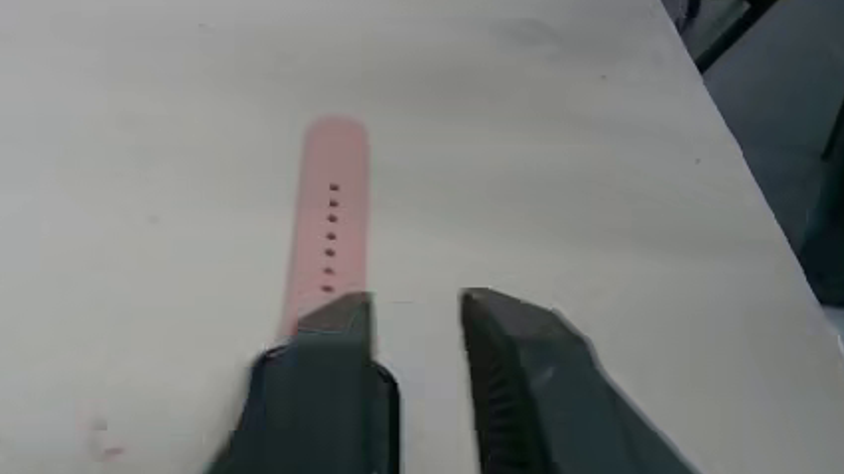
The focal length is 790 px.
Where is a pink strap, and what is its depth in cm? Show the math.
Pixel: (332, 209)
Opposite edges: (297, 224), (366, 233)
Apparent span = sqrt((366 - 297)^2 + (233 - 224)^2) = 70 px
Physical span: about 2.0 cm
Depth = focal length * physical span / apparent span = 790 * 2.0 / 70 = 22.6 cm
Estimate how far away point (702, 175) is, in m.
0.266
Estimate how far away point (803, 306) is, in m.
0.232
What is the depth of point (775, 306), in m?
0.229
